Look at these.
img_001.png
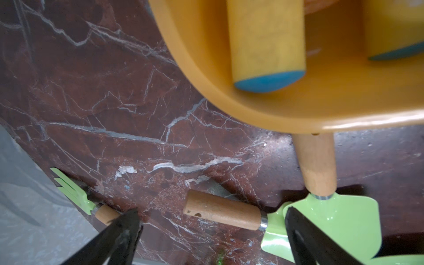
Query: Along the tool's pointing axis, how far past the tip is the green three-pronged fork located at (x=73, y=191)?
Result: 13 cm
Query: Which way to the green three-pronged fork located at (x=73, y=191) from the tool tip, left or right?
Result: left
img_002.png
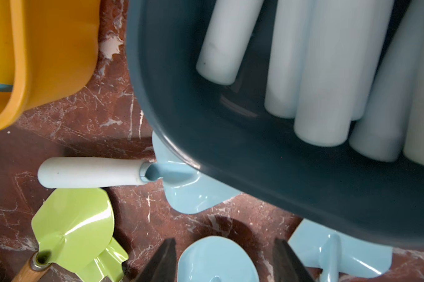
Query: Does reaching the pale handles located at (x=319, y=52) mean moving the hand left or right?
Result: right
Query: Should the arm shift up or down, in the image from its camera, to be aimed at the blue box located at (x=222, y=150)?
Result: up
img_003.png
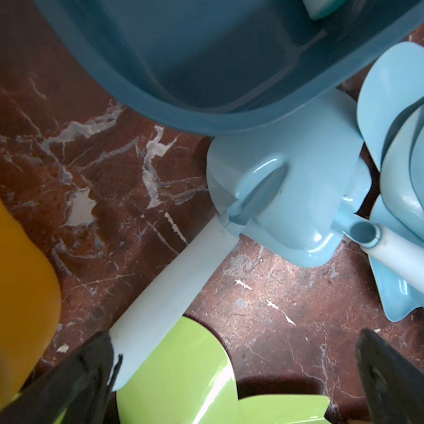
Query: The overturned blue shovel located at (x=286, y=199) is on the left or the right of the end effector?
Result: right
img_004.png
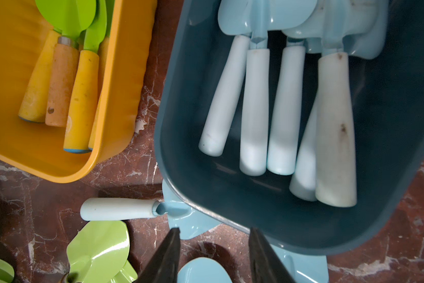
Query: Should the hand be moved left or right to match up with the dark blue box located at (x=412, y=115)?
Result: right
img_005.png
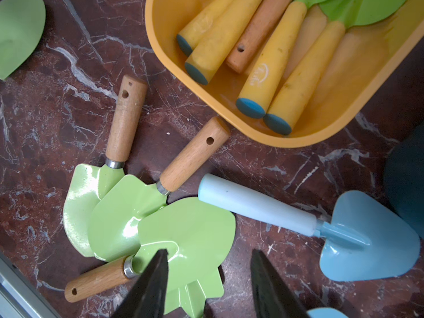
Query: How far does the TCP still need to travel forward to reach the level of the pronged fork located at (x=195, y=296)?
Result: 5 cm
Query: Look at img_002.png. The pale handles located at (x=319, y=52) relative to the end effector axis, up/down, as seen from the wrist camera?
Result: up: 7 cm
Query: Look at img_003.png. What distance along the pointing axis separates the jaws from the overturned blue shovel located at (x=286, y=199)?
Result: 5 cm
